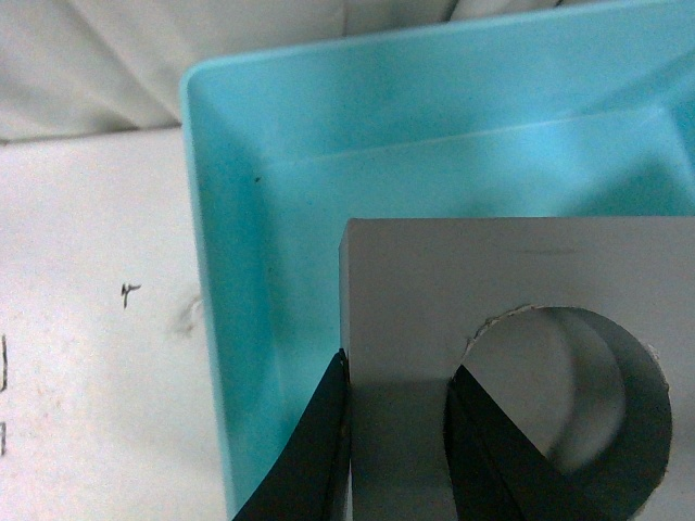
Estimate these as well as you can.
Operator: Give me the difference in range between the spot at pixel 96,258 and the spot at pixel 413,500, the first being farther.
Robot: Roughly 19 cm.
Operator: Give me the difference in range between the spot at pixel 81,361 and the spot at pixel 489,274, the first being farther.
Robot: Roughly 17 cm.
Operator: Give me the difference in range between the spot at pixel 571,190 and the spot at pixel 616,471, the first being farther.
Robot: Roughly 19 cm.
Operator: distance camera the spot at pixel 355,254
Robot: Roughly 9 cm.
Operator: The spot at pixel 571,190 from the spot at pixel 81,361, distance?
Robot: Roughly 34 cm.
